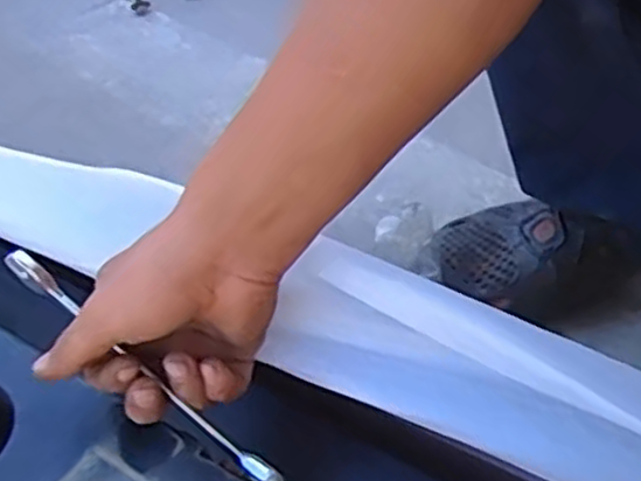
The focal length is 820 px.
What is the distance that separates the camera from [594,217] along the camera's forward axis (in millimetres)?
526

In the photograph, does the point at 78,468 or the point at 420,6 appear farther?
the point at 78,468

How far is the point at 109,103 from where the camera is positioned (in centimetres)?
82.3

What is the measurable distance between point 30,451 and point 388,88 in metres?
0.265

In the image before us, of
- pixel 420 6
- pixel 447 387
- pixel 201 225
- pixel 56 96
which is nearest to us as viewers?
pixel 420 6

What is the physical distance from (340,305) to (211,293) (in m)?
0.074

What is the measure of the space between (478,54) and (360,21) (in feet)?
0.176

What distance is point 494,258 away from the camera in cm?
56.5

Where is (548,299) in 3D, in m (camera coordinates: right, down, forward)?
(0.157, 0.040, 0.550)

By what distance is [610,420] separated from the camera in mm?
389

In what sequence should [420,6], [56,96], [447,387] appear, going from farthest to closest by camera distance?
[56,96] → [447,387] → [420,6]

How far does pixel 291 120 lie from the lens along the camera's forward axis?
360mm

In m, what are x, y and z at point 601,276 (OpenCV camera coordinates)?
(0.197, 0.025, 0.557)

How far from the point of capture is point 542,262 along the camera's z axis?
0.549m

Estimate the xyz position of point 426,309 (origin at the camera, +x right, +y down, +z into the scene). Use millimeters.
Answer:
(56, 37, 427)

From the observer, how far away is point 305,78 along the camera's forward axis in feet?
1.167

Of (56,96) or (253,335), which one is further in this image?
(56,96)

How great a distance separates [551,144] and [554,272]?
90mm

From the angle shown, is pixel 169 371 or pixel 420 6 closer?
pixel 420 6

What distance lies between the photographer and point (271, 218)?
0.376 meters

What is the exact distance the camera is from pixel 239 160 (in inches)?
14.58

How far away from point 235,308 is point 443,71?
0.488ft

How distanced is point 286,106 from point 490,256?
0.256 m
